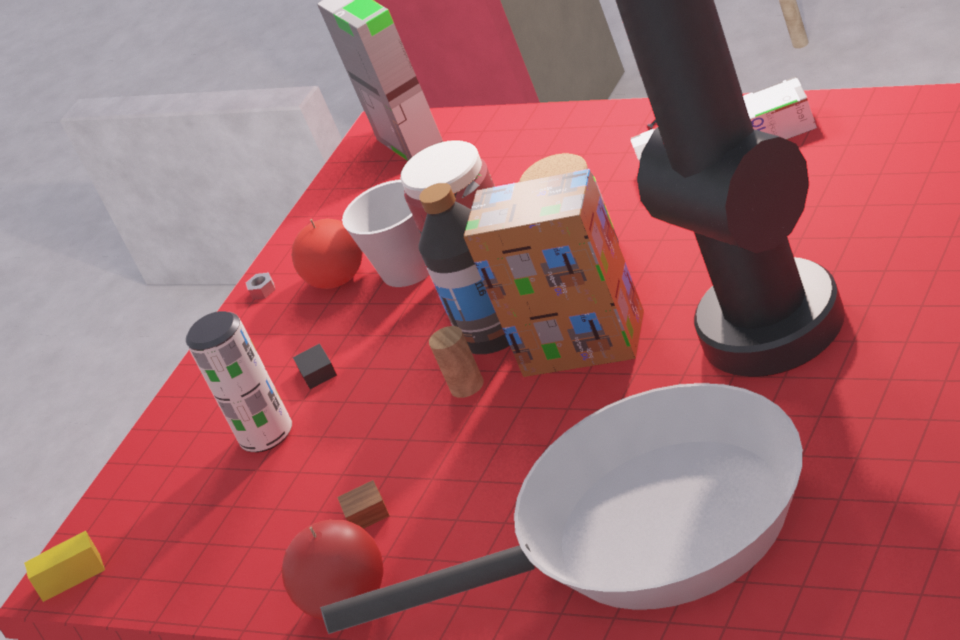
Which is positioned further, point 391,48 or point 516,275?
point 391,48

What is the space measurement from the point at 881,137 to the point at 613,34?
6.688 feet

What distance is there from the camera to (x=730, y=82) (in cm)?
186.5

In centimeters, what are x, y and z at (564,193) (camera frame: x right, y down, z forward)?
(7.3, -11.0, 201.4)

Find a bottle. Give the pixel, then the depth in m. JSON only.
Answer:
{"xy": [457, 271], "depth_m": 2.097}

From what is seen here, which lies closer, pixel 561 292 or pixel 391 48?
pixel 561 292

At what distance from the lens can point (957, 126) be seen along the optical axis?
2184mm

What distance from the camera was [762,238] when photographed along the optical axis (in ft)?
6.28

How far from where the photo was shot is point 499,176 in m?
2.39

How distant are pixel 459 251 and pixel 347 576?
0.35 meters

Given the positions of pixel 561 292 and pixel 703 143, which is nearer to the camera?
pixel 703 143

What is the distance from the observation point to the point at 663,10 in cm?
180.8

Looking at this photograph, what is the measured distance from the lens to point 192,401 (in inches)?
88.91

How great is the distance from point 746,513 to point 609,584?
0.12 meters

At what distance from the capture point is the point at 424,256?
2.10m

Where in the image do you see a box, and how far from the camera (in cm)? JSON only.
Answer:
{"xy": [381, 75], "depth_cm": 239.8}

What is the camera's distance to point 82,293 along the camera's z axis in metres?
4.13

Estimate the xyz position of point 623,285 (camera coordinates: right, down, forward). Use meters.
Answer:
(0.128, -0.031, 2.071)

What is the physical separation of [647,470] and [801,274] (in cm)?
23.4
